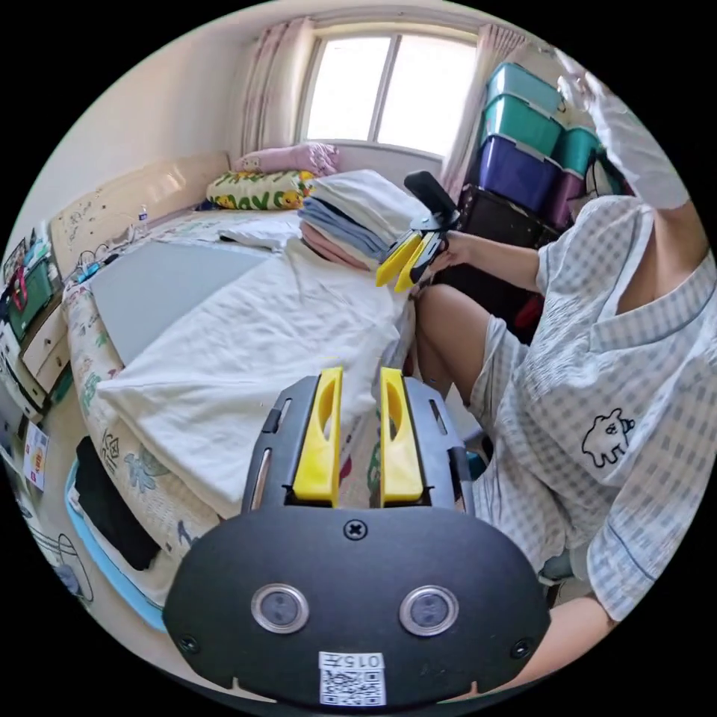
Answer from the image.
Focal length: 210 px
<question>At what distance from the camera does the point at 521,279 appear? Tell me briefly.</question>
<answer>I'd say 13.5 inches.</answer>
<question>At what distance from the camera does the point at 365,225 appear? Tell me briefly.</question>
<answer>I'd say 16.6 inches.</answer>
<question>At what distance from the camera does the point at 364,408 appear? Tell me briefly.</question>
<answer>I'd say 10.2 inches.</answer>
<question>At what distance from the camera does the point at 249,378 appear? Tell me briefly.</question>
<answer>I'd say 9.4 inches.</answer>
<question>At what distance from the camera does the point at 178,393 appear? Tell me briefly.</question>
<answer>I'd say 8.1 inches.</answer>
